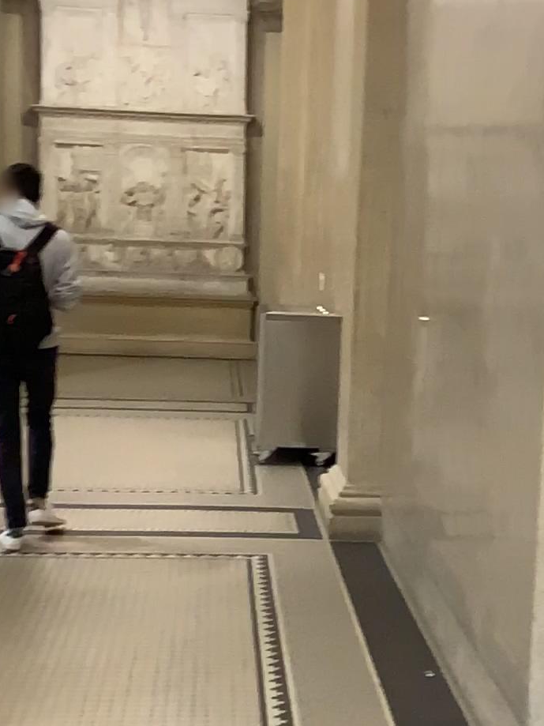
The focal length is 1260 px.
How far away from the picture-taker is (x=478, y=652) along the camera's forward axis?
4.05 metres

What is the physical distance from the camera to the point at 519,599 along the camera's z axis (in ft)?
11.1

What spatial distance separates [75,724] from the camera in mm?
3875

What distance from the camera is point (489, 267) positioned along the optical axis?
153 inches

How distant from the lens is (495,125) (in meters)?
3.82

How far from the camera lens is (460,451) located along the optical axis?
173 inches

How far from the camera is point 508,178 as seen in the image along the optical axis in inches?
144

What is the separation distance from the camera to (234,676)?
14.2 ft
